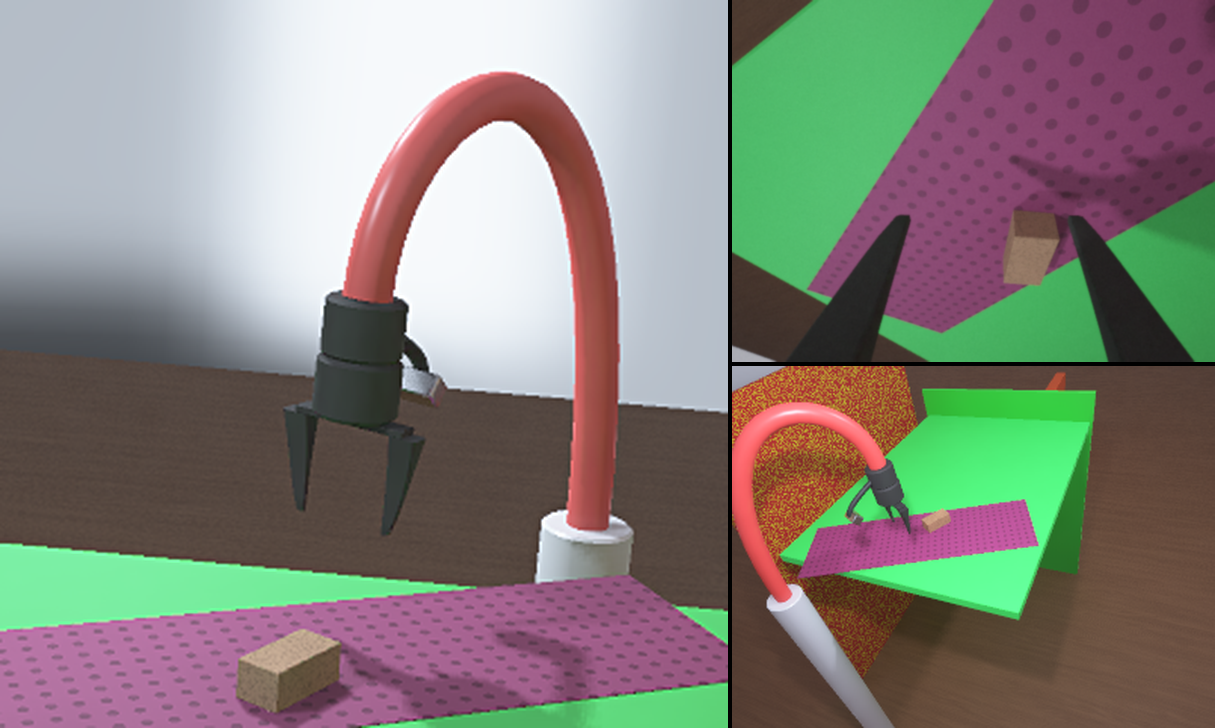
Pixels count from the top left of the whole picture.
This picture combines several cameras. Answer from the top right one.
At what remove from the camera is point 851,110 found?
19.8 cm

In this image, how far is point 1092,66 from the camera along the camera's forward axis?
0.16m

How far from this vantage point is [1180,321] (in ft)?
1.24

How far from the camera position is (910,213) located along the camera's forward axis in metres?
0.26

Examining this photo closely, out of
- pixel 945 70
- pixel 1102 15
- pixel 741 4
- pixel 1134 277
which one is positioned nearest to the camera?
pixel 1102 15

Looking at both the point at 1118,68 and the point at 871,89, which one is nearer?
the point at 1118,68

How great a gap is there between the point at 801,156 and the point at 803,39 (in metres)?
0.10

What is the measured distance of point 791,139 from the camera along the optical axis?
21.8 centimetres

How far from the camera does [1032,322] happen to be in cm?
40.8

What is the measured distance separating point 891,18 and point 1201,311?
1.607 ft

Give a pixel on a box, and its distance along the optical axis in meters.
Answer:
(1029, 247), 0.235 meters

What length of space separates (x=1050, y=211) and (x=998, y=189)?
0.06m

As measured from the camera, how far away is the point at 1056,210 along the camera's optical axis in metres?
0.25

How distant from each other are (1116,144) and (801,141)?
24.6 centimetres

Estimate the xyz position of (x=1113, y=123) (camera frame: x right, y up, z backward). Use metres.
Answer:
(0.099, 0.041, -0.187)

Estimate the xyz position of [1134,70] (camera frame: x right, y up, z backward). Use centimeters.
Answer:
(10.0, 6.9, -16.3)

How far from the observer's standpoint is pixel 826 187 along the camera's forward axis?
25.0cm
